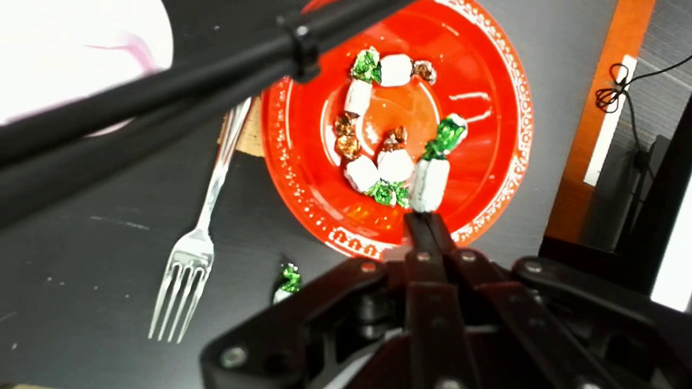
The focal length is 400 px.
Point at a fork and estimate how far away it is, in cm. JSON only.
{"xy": [192, 249], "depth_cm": 26.2}
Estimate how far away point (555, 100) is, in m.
0.329
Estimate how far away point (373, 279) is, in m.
0.116
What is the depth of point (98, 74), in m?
0.226
